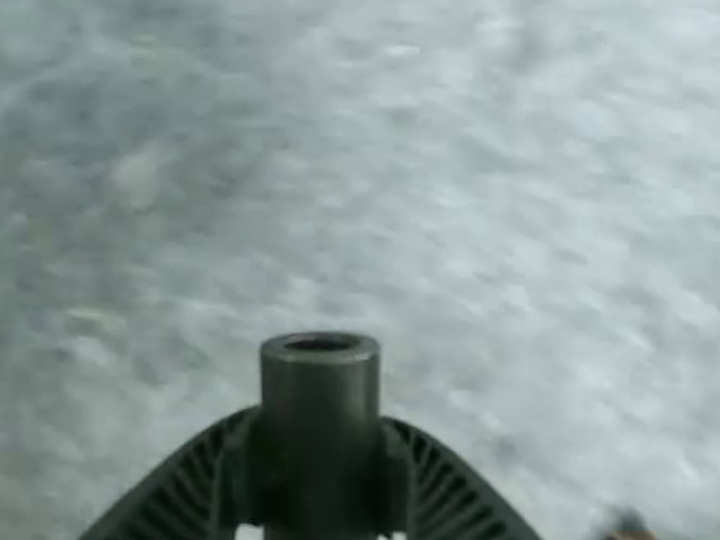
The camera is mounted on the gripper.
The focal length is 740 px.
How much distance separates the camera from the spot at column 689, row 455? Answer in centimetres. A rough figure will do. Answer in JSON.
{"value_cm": 21}
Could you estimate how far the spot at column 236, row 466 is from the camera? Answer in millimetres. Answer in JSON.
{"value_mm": 102}
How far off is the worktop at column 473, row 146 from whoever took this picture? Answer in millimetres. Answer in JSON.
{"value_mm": 213}
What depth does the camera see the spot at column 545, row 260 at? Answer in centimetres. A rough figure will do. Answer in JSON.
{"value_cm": 21}
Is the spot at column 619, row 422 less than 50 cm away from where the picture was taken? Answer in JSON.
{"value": true}
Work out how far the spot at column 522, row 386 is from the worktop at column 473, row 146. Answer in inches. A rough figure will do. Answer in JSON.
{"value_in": 3}
